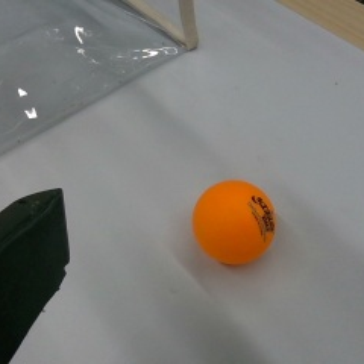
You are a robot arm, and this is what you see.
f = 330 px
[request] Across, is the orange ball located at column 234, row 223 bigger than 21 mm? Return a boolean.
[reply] True
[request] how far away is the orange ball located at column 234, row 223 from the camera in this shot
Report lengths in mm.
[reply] 142
